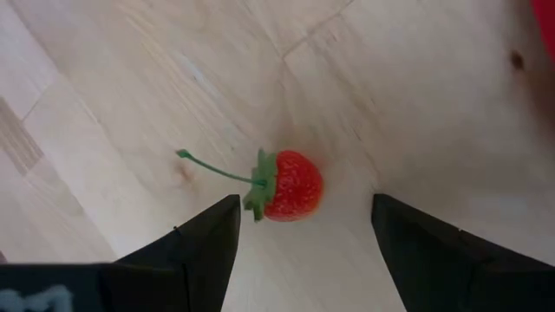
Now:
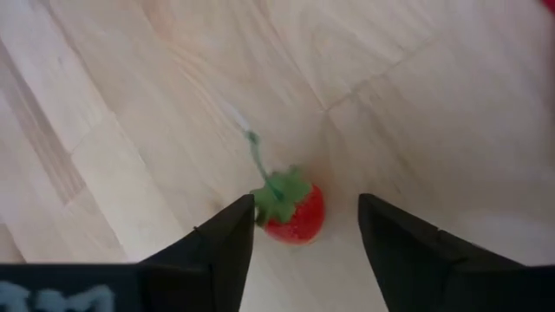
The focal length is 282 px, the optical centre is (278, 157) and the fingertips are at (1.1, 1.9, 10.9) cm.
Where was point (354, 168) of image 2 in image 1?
[314, 118]
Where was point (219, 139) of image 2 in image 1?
[176, 94]
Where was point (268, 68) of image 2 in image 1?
[220, 12]
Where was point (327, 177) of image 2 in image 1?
[289, 131]
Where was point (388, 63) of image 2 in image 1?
[343, 2]
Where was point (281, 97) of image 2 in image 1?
[235, 44]
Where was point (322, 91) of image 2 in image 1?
[277, 36]
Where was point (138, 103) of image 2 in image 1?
[87, 61]
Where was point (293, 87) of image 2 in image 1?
[247, 33]
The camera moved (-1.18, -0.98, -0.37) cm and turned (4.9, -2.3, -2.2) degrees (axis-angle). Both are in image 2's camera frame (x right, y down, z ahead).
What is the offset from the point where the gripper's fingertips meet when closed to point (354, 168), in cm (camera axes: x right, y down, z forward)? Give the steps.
In image 1: (314, 118)
Lens distortion: small
With the camera's turn undone = (314, 118) rotated by (-4.9, 2.3, 2.2) degrees = (326, 144)
Parallax in x = 326 - 354 = -28 px
Pixels from centre = 326 - 278 = 48 px
Depth = (focal length * move right - pixels from centre * move ahead) / parallax = (282 * (-1.18) - 48 * (-0.37)) / (-28) = (-332.76 - (-17.76)) / (-28) = -315 / (-28) = 11.2 cm
Right of the camera = (x - centre x) * depth / focal length = (354 - 278) * 11.2 / 282 = 3.0 cm
Down from the camera = (y - centre y) * depth / focal length = (168 - 157) * 11.2 / 282 = 0.4 cm
From the fingertips = (right, down, depth) - fingertips = (3.0, 0.4, 11.2) - (1.1, 1.9, 10.9) = (1.9, -1.5, 0.3) cm
If I closed now, would that point be between the fingertips? maybe
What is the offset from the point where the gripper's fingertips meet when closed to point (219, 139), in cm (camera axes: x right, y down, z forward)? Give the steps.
In image 1: (176, 94)
Lens distortion: small
With the camera's turn undone = (176, 94) rotated by (-4.9, 2.3, 2.2) degrees = (192, 116)
Parallax in x = 192 - 219 = -27 px
Pixels from centre = 192 - 278 = -86 px
Depth = (focal length * move right - pixels from centre * move ahead) / parallax = (282 * (-1.18) - (-86) * (-0.37)) / (-27) = (-332.76 - 31.82) / (-27) = -364.58 / (-27) = 13.5 cm
Right of the camera = (x - centre x) * depth / focal length = (219 - 278) * 13.5 / 282 = -2.8 cm
Down from the camera = (y - centre y) * depth / focal length = (139 - 157) * 13.5 / 282 = -0.9 cm
From the fingertips = (right, down, depth) - fingertips = (-2.8, -0.9, 13.5) - (1.1, 1.9, 10.9) = (-3.9, -2.8, 2.6) cm
If I closed now, would that point be between the fingertips? no
